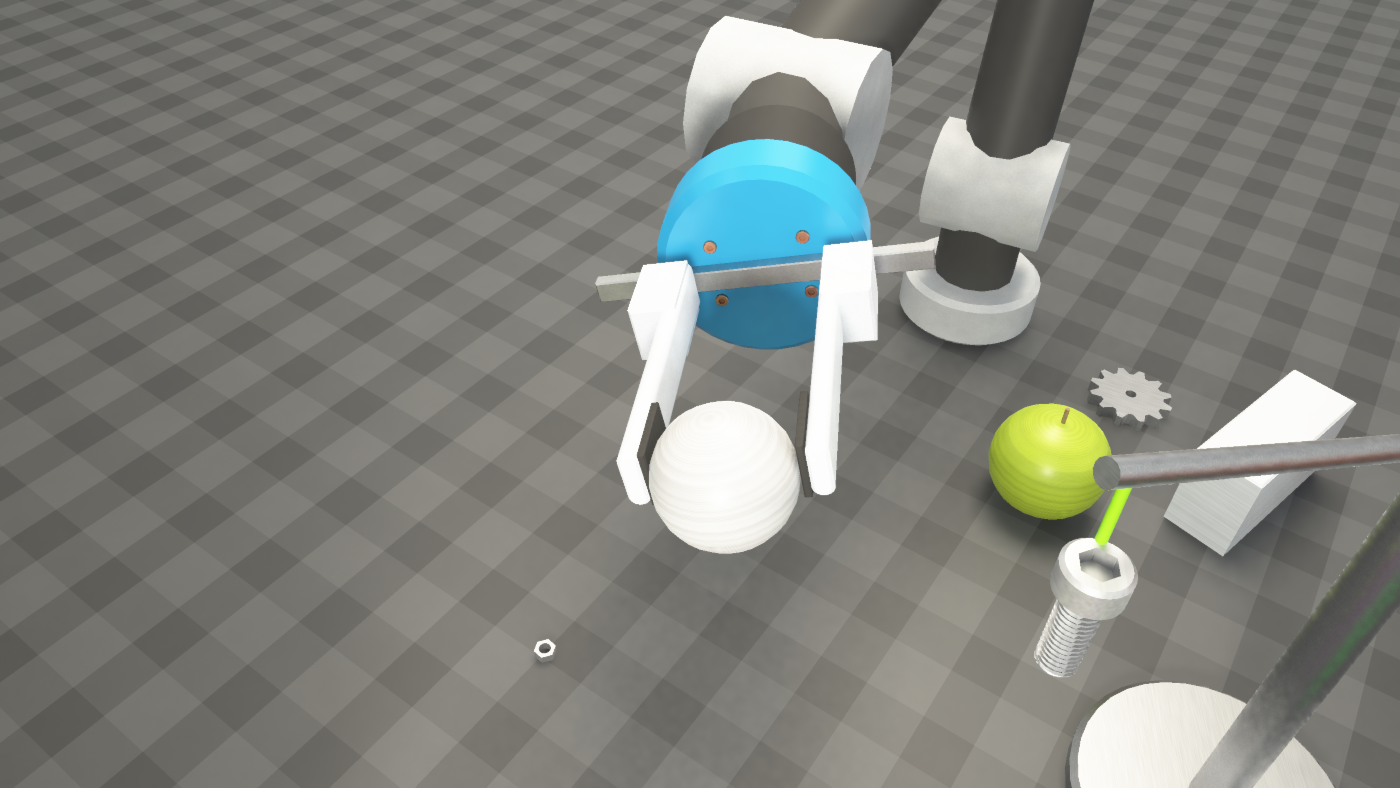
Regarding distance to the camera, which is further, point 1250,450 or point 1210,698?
point 1210,698

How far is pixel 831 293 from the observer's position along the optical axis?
1.090 ft

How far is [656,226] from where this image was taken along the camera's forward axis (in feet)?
2.661

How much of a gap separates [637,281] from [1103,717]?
309 mm

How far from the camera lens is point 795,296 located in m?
0.379

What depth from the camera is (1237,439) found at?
22.02 inches

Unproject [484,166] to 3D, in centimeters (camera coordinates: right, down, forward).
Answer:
(-18.6, -19.6, 87.5)

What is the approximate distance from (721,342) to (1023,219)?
213mm

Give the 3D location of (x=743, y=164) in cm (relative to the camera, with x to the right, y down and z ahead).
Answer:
(1.5, -8.0, 35.4)

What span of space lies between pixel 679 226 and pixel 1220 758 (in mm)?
319

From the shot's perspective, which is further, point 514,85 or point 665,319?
point 514,85

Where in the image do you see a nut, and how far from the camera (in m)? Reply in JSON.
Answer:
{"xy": [542, 646], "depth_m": 0.519}

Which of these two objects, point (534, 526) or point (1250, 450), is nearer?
point (1250, 450)

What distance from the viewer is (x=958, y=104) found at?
0.976m

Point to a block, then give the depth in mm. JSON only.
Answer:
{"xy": [1256, 497], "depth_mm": 539}

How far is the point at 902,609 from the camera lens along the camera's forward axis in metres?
0.543

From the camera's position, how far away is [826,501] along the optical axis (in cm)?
59.9

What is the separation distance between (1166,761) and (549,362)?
429 mm

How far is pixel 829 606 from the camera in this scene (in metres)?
0.544
